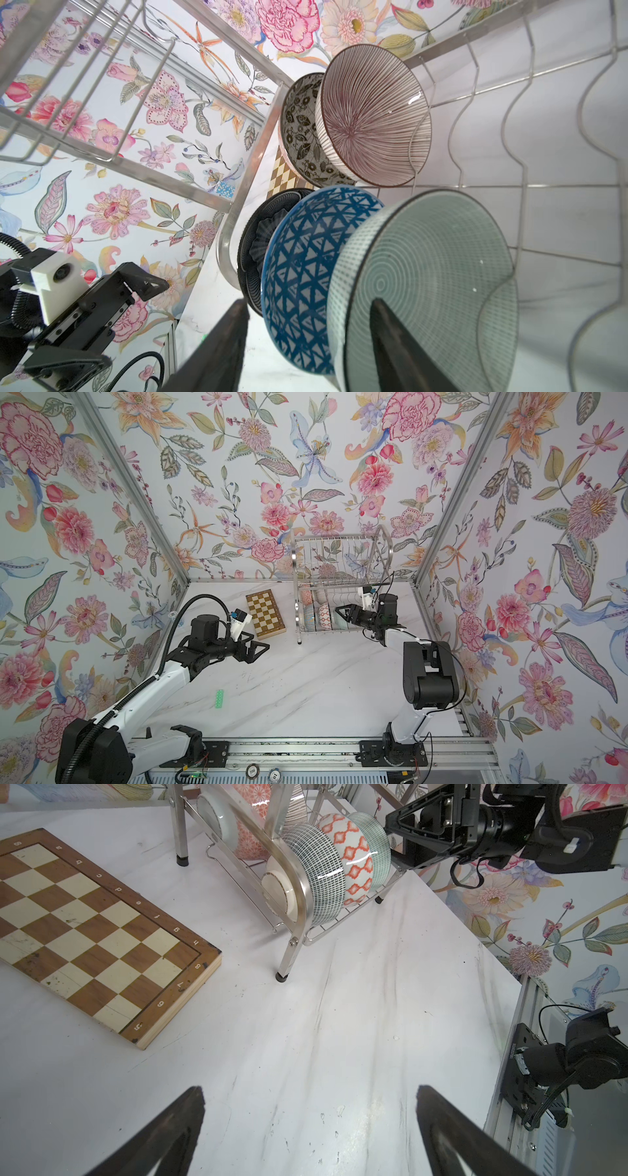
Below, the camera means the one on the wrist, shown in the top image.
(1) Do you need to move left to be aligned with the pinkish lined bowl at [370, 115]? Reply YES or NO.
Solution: NO
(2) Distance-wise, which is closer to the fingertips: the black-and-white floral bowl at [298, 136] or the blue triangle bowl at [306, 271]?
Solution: blue triangle bowl
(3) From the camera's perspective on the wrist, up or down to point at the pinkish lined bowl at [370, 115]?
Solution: up
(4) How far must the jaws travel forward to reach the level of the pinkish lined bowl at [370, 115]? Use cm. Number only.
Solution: 17.2
